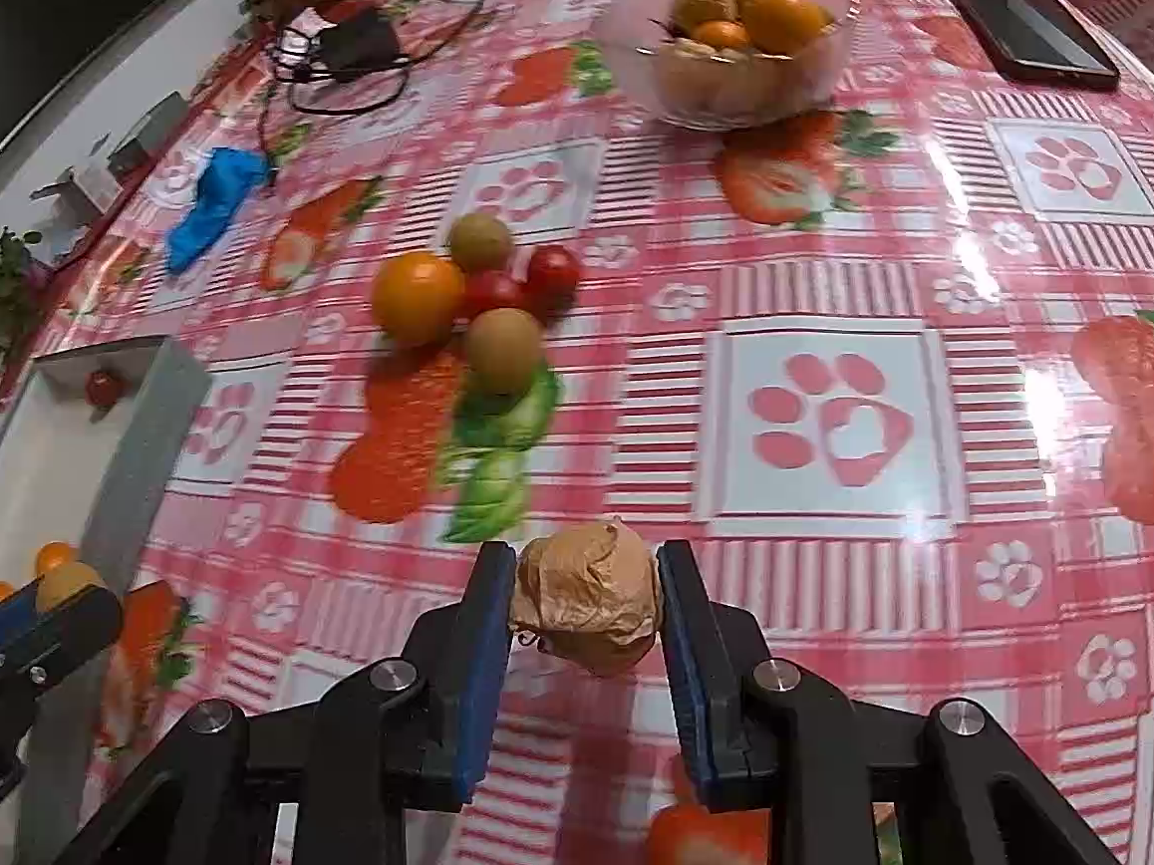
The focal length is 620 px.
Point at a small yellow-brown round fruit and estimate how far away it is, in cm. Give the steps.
Pixel: (504, 351)
Edge pixels: (503, 308), (503, 396)
Span in pixels = 396 - 308 = 88 px
Physical span ≈ 2.8 cm
Distance = focal length · physical span / span in pixels = 620 · 2.8 / 88 = 19.7 cm
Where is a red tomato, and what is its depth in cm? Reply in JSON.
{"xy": [487, 288], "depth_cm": 21.0}
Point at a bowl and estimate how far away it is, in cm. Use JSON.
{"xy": [747, 90], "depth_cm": 22.1}
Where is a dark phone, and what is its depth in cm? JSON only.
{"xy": [1024, 27], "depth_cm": 23.4}
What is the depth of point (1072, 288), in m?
0.161
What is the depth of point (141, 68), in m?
1.577
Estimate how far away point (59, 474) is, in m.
0.277
